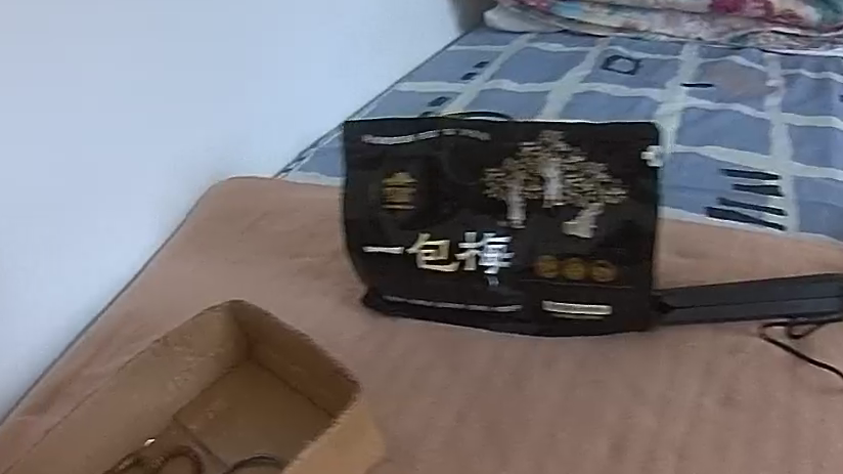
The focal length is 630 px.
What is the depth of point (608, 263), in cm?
42.9
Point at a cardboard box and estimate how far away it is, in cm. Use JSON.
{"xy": [232, 386], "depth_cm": 45.8}
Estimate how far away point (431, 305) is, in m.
0.491
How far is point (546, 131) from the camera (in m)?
0.405
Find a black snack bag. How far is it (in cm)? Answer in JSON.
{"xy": [472, 219], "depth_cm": 45.4}
